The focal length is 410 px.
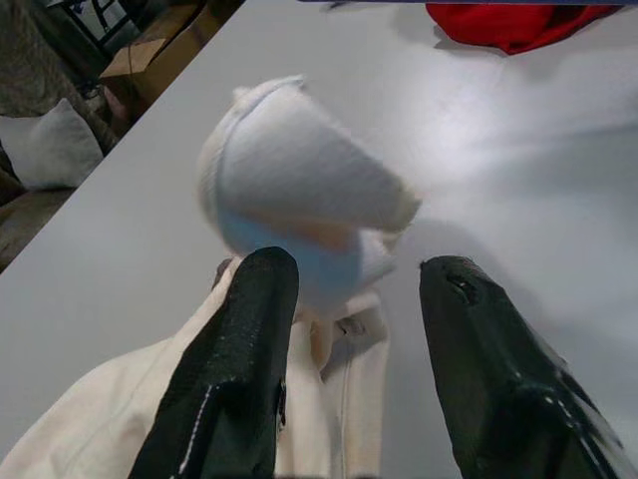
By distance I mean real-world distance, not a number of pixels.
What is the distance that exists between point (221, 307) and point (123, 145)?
2.025 feet

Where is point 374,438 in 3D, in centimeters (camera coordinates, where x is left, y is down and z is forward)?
(-2.7, 10.4, 20.8)

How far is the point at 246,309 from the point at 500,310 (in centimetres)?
4.4

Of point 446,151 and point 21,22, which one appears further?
point 21,22

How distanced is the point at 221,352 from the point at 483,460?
1.85 inches

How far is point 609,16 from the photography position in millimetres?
315

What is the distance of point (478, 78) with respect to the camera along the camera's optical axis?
13.46 inches

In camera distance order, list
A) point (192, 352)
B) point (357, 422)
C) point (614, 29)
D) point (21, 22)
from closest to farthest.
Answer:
1. point (192, 352)
2. point (357, 422)
3. point (614, 29)
4. point (21, 22)

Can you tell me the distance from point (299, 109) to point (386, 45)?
14.91 inches

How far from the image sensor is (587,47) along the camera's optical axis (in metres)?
0.308

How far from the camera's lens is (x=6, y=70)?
1100mm

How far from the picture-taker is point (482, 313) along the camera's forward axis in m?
0.070

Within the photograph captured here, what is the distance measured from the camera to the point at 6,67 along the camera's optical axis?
109.2 cm

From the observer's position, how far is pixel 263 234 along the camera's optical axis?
111 millimetres

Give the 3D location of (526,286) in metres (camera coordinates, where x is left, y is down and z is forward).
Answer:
(-0.117, 0.027, 0.229)

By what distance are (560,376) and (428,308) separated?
3.3 cm

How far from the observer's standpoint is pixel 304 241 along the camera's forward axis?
11.7 centimetres

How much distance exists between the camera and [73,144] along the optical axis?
109.2 cm

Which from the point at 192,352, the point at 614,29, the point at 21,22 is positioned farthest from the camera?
the point at 21,22

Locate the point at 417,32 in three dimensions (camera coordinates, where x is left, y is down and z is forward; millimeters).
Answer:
(-99, -217, 417)

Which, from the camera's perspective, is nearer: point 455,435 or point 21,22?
point 455,435

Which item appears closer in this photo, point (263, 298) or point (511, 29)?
point (263, 298)

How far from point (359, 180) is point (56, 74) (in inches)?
50.71
